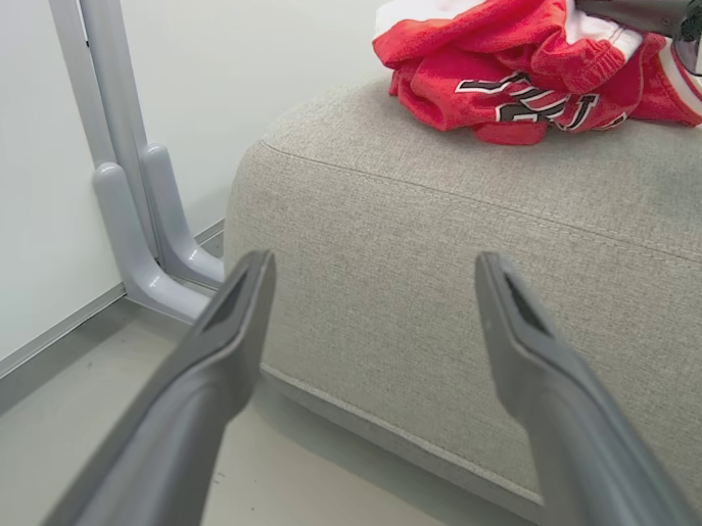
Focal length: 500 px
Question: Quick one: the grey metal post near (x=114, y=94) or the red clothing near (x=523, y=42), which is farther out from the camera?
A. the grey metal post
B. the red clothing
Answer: A. the grey metal post

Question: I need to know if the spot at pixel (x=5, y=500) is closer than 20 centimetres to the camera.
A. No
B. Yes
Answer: A. No

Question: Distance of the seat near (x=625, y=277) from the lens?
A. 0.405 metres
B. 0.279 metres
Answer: B. 0.279 metres

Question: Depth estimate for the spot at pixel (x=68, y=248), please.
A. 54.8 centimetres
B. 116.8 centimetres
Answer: A. 54.8 centimetres

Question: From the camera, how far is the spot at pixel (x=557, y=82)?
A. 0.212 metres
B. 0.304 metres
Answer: B. 0.304 metres

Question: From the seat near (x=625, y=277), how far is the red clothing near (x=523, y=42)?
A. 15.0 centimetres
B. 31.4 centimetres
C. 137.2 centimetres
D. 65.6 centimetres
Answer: A. 15.0 centimetres

